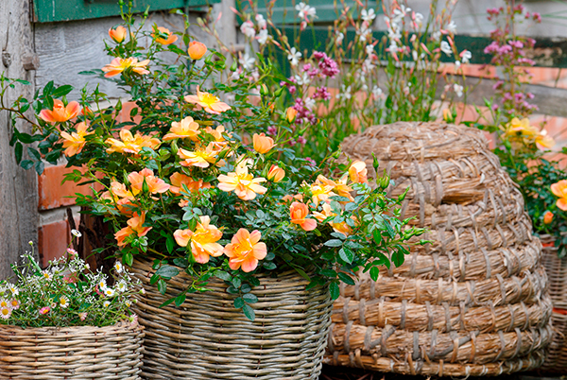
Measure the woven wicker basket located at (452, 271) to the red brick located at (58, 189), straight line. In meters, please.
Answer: 0.7 metres
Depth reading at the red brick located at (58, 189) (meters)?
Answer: 1.5 metres
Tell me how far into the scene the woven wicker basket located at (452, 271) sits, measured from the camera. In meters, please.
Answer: 1.5 metres
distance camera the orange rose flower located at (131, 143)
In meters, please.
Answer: 1.2 metres
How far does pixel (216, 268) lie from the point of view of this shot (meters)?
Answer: 1.2 metres
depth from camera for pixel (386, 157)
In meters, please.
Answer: 1.6 metres
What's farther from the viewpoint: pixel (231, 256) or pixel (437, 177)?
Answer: Pixel (437, 177)
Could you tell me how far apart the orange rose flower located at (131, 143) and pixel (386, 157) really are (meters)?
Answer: 0.5 metres
